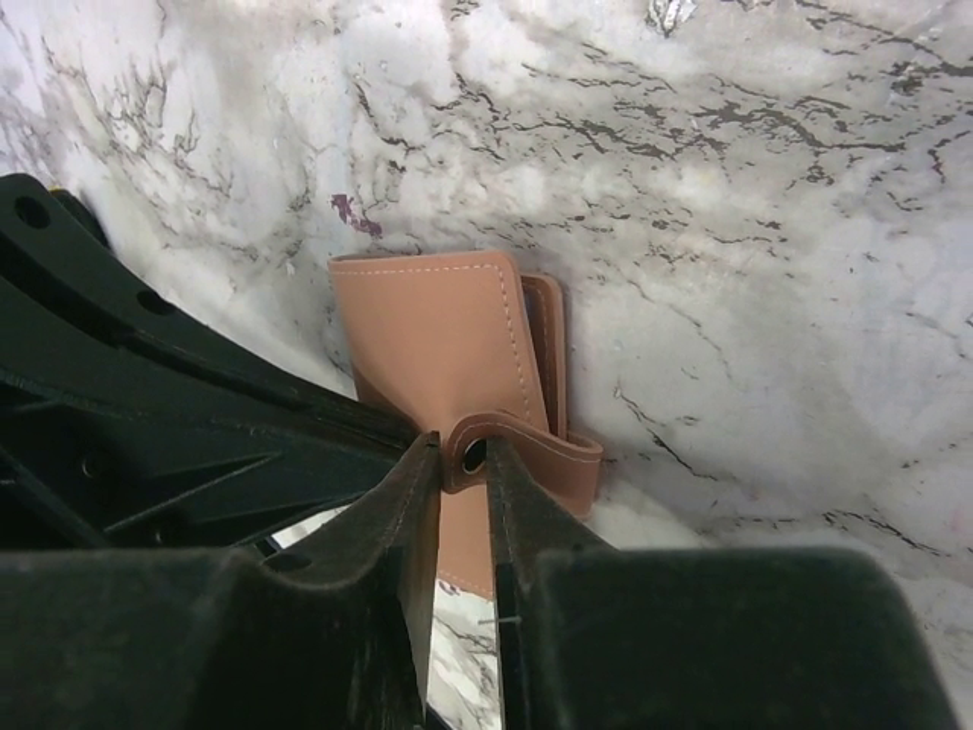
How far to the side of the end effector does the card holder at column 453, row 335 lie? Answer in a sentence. It comes to 3mm left.
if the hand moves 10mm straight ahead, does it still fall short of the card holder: yes
